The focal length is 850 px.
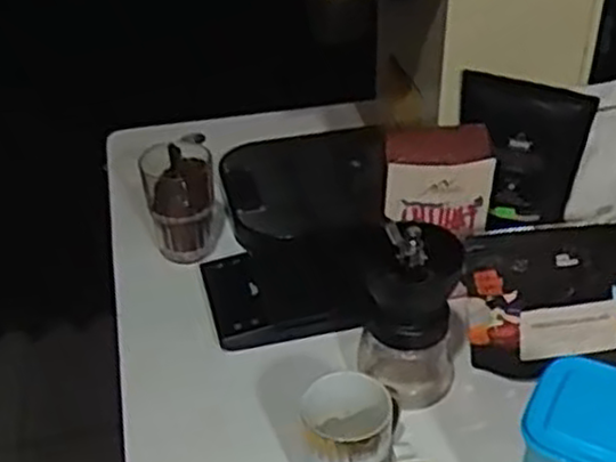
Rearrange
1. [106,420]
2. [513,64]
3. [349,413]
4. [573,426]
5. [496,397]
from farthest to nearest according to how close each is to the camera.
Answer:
[106,420], [513,64], [496,397], [349,413], [573,426]

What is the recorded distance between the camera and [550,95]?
86.4 cm

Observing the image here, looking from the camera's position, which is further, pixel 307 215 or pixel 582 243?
pixel 307 215

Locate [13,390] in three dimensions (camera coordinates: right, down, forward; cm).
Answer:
(-69.6, 37.7, 200.6)

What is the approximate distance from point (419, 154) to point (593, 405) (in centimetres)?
33.5

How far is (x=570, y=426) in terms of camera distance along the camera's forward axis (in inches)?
23.06

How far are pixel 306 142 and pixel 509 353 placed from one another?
1.430 feet

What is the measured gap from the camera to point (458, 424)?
0.90 metres

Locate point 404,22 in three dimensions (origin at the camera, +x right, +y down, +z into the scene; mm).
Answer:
(101, -219, 903)

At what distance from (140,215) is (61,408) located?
1014 mm

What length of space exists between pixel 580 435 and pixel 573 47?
502mm

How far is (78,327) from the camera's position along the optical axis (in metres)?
2.02

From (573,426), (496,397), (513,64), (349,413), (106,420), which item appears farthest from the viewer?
(106,420)

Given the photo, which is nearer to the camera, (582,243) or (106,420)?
(582,243)

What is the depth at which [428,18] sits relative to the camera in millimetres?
895

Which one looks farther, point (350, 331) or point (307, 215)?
point (307, 215)

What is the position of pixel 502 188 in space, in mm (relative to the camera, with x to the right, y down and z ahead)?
(209, -45, 919)

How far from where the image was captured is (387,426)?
2.150 ft

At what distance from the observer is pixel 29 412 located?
1.96 meters

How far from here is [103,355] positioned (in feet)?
6.47

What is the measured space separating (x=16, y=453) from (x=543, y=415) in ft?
5.27

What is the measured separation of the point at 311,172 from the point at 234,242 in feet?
0.41

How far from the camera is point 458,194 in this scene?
2.836ft
